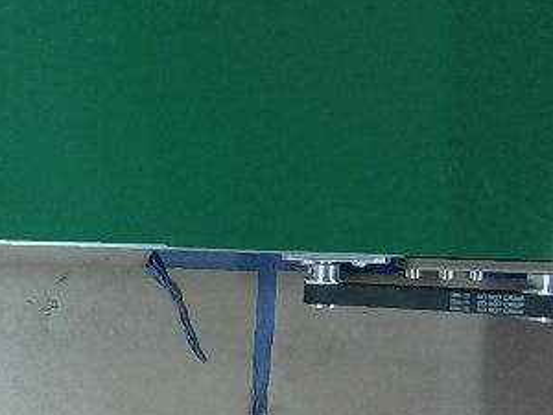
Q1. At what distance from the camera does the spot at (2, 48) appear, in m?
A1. 0.388 meters

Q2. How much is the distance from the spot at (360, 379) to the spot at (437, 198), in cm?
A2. 12.2 centimeters

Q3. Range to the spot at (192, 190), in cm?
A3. 39.4 centimeters

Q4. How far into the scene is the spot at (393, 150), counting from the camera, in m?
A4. 0.403 meters

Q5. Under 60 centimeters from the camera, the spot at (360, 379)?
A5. yes

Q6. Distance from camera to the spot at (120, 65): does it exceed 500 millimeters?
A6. no

